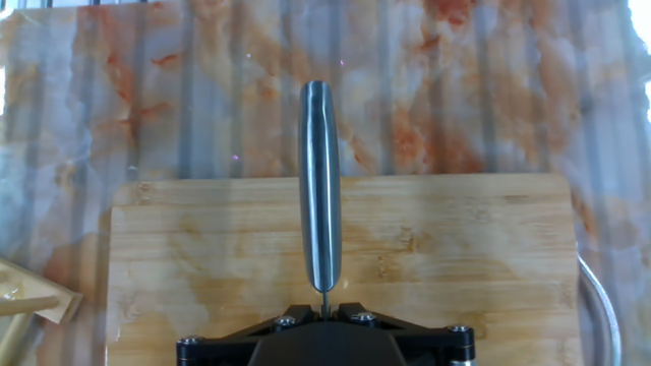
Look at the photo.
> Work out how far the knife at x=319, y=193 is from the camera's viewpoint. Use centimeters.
16.0 cm
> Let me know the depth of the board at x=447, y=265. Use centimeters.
32.7 cm
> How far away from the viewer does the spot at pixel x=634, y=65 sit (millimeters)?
369 mm
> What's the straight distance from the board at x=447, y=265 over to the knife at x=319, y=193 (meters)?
0.195 m
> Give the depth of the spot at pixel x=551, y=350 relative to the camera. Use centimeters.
31.7 cm
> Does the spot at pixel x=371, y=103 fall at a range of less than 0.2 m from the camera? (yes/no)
no
